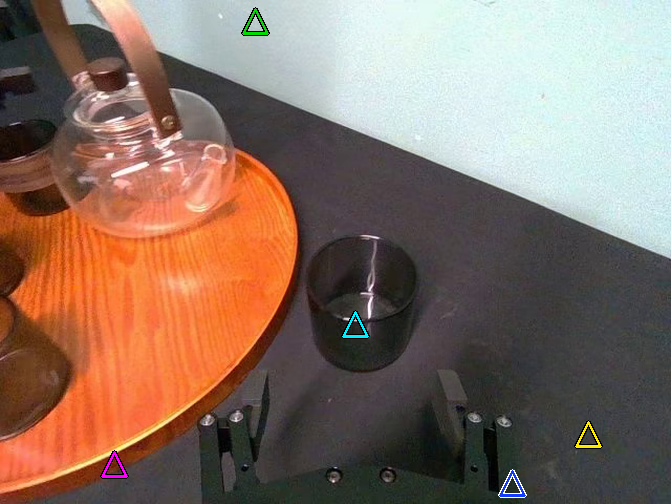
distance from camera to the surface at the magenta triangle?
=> Somewhere near 0.22 metres.
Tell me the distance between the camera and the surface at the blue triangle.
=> The camera is 0.13 metres from the surface at the blue triangle.
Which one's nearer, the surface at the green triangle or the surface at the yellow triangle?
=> The surface at the yellow triangle is nearer.
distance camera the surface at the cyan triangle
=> That's 0.22 metres.
